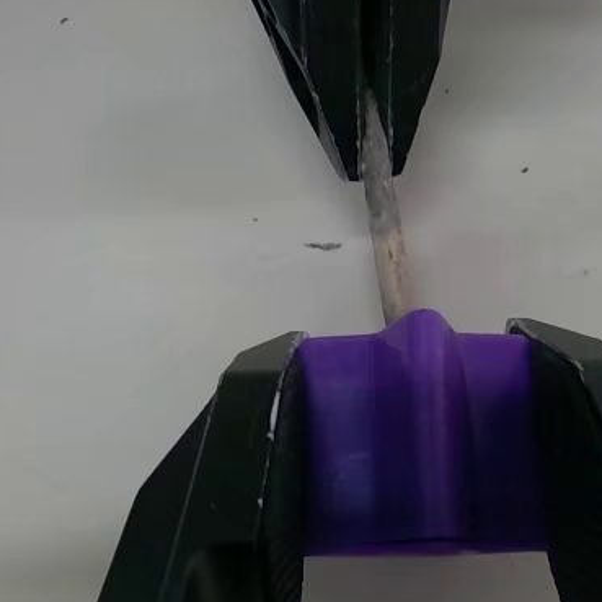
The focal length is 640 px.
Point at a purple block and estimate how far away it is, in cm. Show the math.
Pixel: (423, 452)
Edges: (418, 312), (426, 552)
Size in pixels = √((426 - 418)² + (552 - 312)²) = 240 px
True size ≈ 2.9 cm
Depth = focal length × true size / size in pixels = 640 × 2.9 / 240 = 7.7 cm
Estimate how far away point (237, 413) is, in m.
0.07
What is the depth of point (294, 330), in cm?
10.5
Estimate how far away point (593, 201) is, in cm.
11.2
